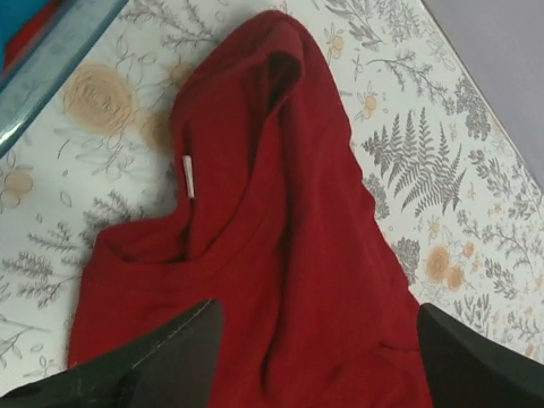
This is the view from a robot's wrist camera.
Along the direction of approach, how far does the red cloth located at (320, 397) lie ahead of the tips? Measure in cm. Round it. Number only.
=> 8
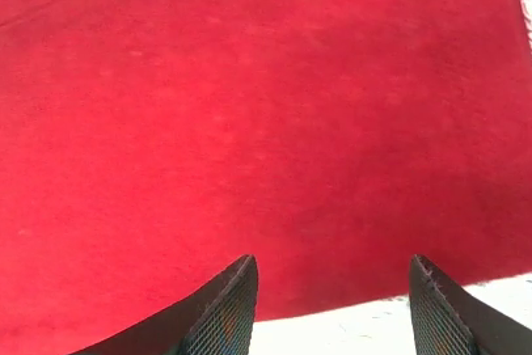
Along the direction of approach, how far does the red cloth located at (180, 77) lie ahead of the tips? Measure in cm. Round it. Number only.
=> 6
